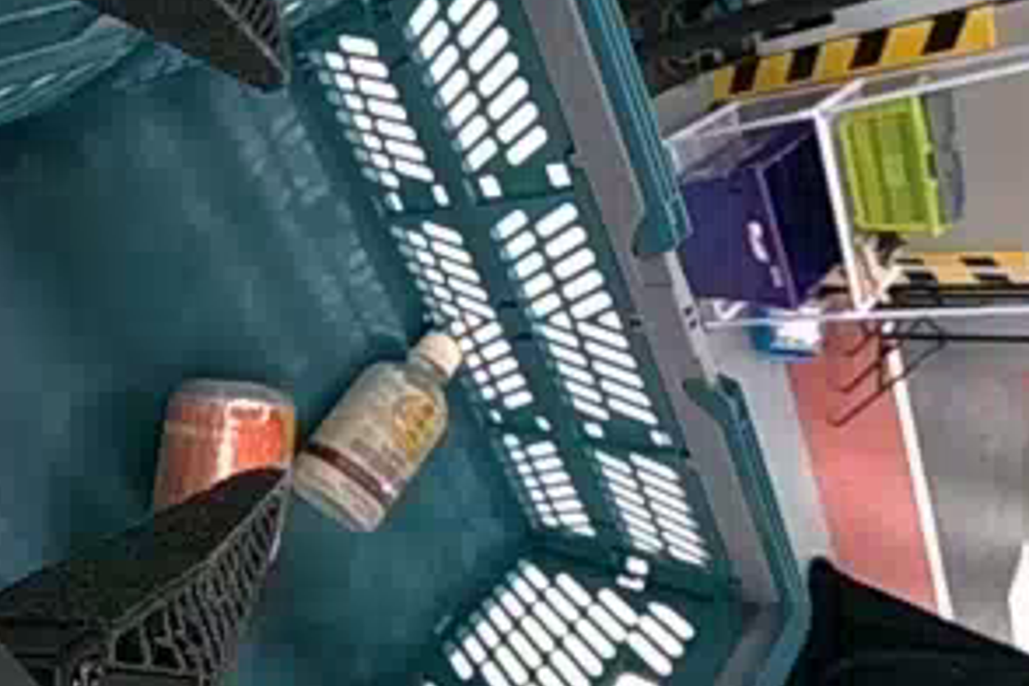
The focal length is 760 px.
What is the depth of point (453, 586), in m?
0.564
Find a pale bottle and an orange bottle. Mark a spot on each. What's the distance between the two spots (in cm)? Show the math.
Pale bottle: at (376, 439), depth ~ 45.8 cm
Orange bottle: at (222, 435), depth ~ 39.1 cm
Offset in the image plane ~ 6.3 cm
Depth offset = 45.8 - 39.1 = 6.7 cm
Total distance = sqrt(offset in the image plane**2 + depth offset**2) = sqrt(6.3**2 + 6.7**2) = 9.2 cm
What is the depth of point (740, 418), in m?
0.410
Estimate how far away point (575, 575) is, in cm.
55.8
